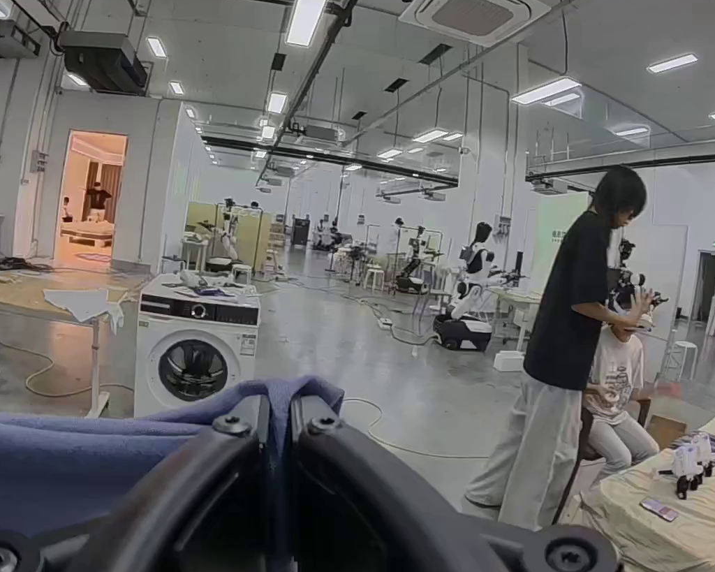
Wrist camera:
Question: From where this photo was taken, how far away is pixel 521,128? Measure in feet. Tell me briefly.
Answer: Estimated at 22.0 feet.

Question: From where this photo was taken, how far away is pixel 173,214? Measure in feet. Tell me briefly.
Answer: Estimated at 20.9 feet.

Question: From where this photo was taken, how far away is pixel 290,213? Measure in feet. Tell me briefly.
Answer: Estimated at 26.5 feet.

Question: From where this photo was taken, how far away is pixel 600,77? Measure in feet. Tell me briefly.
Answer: Estimated at 22.2 feet.

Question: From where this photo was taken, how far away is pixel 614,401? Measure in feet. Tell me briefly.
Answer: Estimated at 5.4 feet.

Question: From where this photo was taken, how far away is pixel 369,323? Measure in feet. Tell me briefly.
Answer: Estimated at 18.3 feet.

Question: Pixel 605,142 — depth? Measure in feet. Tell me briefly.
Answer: Pixel 605,142 sits about 29.9 feet away.

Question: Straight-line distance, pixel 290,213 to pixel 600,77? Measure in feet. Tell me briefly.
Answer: They're about 24.3 feet apart.

